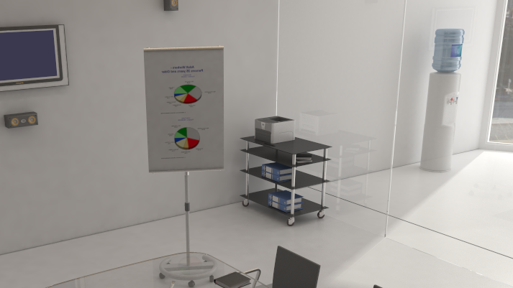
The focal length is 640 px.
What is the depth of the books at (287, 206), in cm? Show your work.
Endpoints: (269, 205), (301, 206)
Actual size ≈ 38.0 cm
Apparent size = √((301 - 269)² + (206 - 205)²) = 32 px
Distance = focal length × actual size / apparent size = 640 × 38.0 / 32 = 760.0 cm
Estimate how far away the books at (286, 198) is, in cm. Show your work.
Endpoints: (268, 197), (302, 197)
Actual size ≈ 39.1 cm
Apparent size = 302 - 268 = 34 px
Distance = focal length × actual size / apparent size = 640 × 39.1 / 34 = 736.0 cm
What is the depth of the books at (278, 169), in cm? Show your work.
Endpoints: (261, 165), (291, 172)
Actual size ≈ 35.2 cm
Apparent size = √((291 - 261)² + (172 - 165)²) = 31 px
Distance = focal length × actual size / apparent size = 640 × 35.2 / 31 = 726.7 cm
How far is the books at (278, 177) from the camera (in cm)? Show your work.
Endpoints: (262, 175), (292, 177)
Actual size ≈ 34.6 cm
Apparent size = √((292 - 262)² + (177 - 175)²) = 30 px
Distance = focal length × actual size / apparent size = 640 × 34.6 / 30 = 738.1 cm
